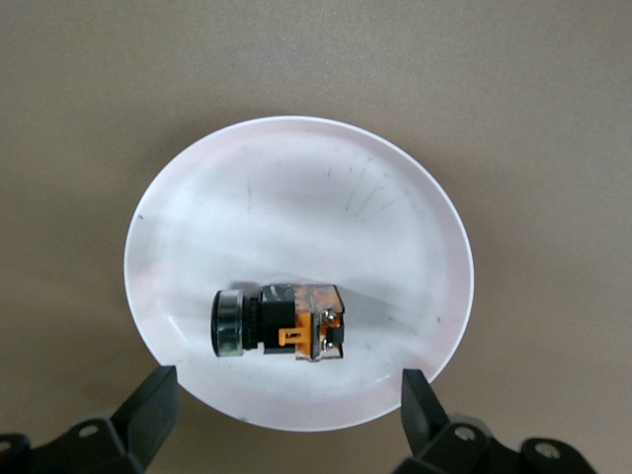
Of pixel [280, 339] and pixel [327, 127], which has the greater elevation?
Pixel [280, 339].
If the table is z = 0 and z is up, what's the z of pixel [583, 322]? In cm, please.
Approximately 0.0 cm.
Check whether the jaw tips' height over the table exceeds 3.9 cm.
Yep.
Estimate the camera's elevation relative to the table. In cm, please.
Approximately 19.9 cm.
